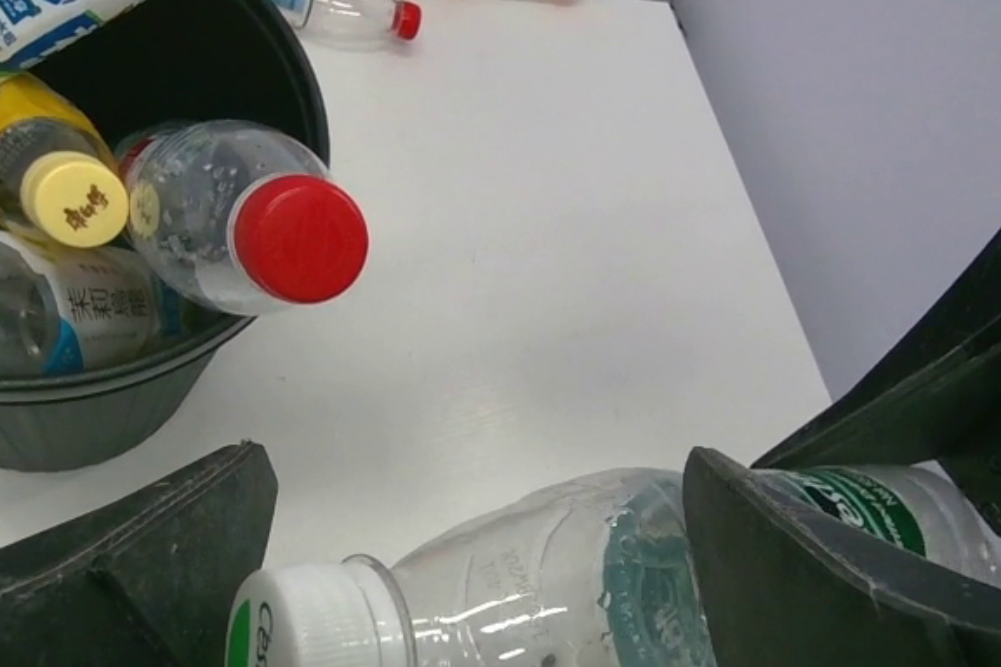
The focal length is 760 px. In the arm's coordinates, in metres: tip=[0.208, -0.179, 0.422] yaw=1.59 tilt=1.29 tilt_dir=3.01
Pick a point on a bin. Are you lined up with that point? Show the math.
Bin: at (193, 56)
Going straight down, the gripper lands at: (216, 600)
Offset right in the picture ≈ -0.069 m
Offset up in the picture ≈ 0.246 m
Picture right, in the arm's axes = (cos(yaw), sin(yaw)) = (cos(1.59), sin(1.59)) = (-0.019, 1.000)
Picture up, in the arm's axes = (-sin(yaw), cos(yaw)) = (-1.000, -0.019)
Move = offset right · picture right + offset up · picture up = -0.069 · (-0.019, 1.000) + 0.246 · (-1.000, -0.019) = (-0.245, -0.074) m
New position = tip + move = (0.208, -0.179) + (-0.245, -0.074) = (-0.037, -0.253) m
Distance to move = √((-0.245)² + (-0.074)²) = 0.256 m
Lined up (within 0.02 m)? 0.256 ≥ 0.02, so no
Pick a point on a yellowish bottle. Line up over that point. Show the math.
Yellowish bottle: at (14, 155)
Going straight down, the gripper lands at: (216, 600)
Offset right in the picture ≈ -0.116 m
Offset up in the picture ≈ 0.122 m
Picture right, in the arm's axes = (cos(yaw), sin(yaw)) = (cos(1.59), sin(1.59)) = (-0.019, 1.000)
Picture up, in the arm's axes = (-sin(yaw), cos(yaw)) = (-1.000, -0.019)
Move = offset right · picture right + offset up · picture up = -0.116 · (-0.019, 1.000) + 0.122 · (-1.000, -0.019) = (-0.120, -0.118) m
New position = tip + move = (0.208, -0.179) + (-0.120, -0.118) = (0.088, -0.297) m
Distance to move = √((-0.120)² + (-0.118)²) = 0.168 m
Lined up before moving (within 0.02 m)? 0.168 ≥ 0.02, so no
